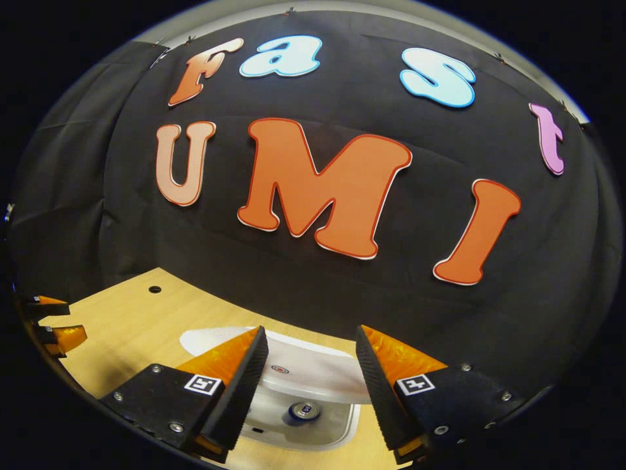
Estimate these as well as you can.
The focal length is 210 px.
Which object lies further away from the lens, the surface at column 385, row 161 or the surface at column 267, row 254?
the surface at column 267, row 254

How far apart are the surface at column 455, row 282 and the surface at column 267, row 254 in real space, point to point?
0.507 m

Compare the surface at column 241, row 391 with the surface at column 455, row 282: which one is closer to the camera?
the surface at column 241, row 391

The surface at column 212, row 106 — depth?
0.410 m

Please give distance of the surface at column 385, row 161 from the surface at column 268, row 130.
0.265 m

Is the surface at column 268, row 130 farther from the camera than the surface at column 349, row 114? (Y/N)
Y

Checking: how far is the surface at column 212, row 106 from the surface at column 241, row 391?
0.639 m

